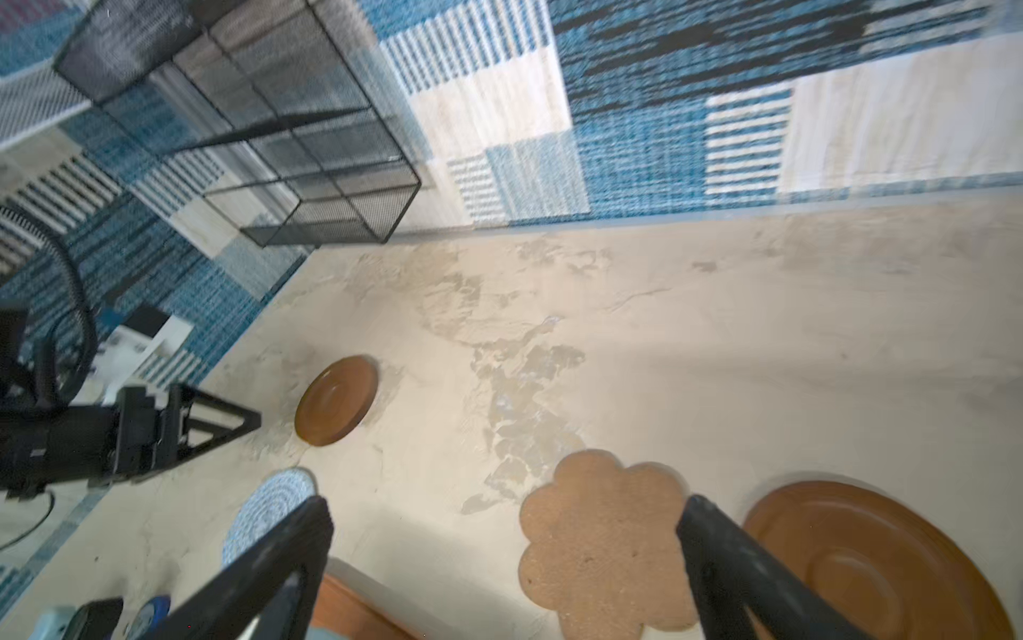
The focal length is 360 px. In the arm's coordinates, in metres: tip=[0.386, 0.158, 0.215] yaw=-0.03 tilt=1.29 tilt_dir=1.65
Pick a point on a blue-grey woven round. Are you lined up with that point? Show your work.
Blue-grey woven round: pixel (278, 496)
Going straight down, the gripper lands at: (617, 629)
Gap right in the picture ≈ -0.330 m
Gap up in the picture ≈ 0.119 m
Picture right, in the arm's axes = (cos(yaw), sin(yaw)) = (cos(-0.03), sin(-0.03)) = (1.000, -0.030)
Picture up, in the arm's axes = (-sin(yaw), cos(yaw)) = (0.030, 1.000)
Move = gap right × picture right + gap up × picture up = -0.330 × (1.000, -0.030) + 0.119 × (0.030, 1.000) = (-0.326, 0.129) m
Target = tip + move = (0.386, 0.158) + (-0.326, 0.129) = (0.060, 0.287) m
Length of the move = √((-0.326)² + 0.129²) = 0.351 m
Lined up (within 0.02 m)? 0.351 ≥ 0.02, so no
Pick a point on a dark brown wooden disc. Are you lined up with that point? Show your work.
Dark brown wooden disc: pixel (335, 403)
Going straight down, the gripper lands at: (617, 629)
Gap right in the picture ≈ -0.283 m
Gap up in the picture ≈ 0.211 m
Picture right, in the arm's axes = (cos(yaw), sin(yaw)) = (cos(-0.03), sin(-0.03)) = (1.000, -0.030)
Picture up, in the arm's axes = (-sin(yaw), cos(yaw)) = (0.030, 1.000)
Move = gap right × picture right + gap up × picture up = -0.283 × (1.000, -0.030) + 0.211 × (0.030, 1.000) = (-0.277, 0.219) m
Target = tip + move = (0.386, 0.158) + (-0.277, 0.219) = (0.109, 0.377) m
Length of the move = √((-0.277)² + 0.219²) = 0.353 m
Lined up (within 0.02 m)? 0.353 ≥ 0.02, so no
